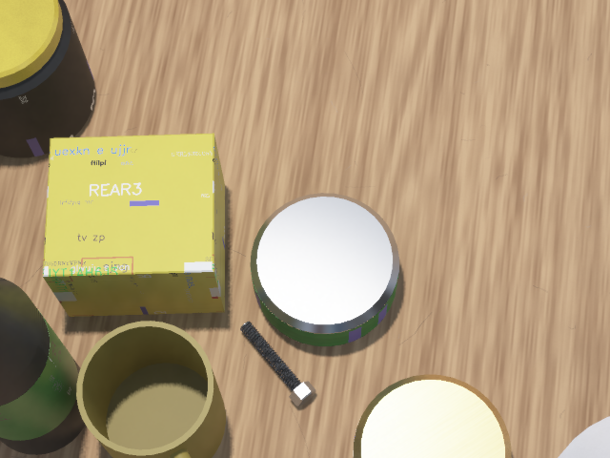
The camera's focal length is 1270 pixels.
Operator: Distance of the bolt near (279, 366) from the lens?
Robot: 72.0 cm
Operator: How far is the box near (135, 225) from where the picture was taken?
Robot: 68.5 cm
Operator: What is the depth value of the can near (325, 269)?
Robot: 71.5 cm
Operator: In three-dimensional space, how far apart are the box near (135, 225) and the can near (325, 269)?
Robot: 11.0 cm
Operator: The bolt near (279, 366) to pixel (158, 197), how far?
Robot: 12.0 cm
Operator: Need the farther of pixel (71, 12) and pixel (14, 55) from the camera.
Robot: Pixel (71, 12)
Operator: Which object, pixel (90, 258) or pixel (286, 43), has more distance to the camera?
Robot: Pixel (286, 43)
Operator: At what distance from the camera does pixel (272, 368) appear?
Robot: 73.1 cm
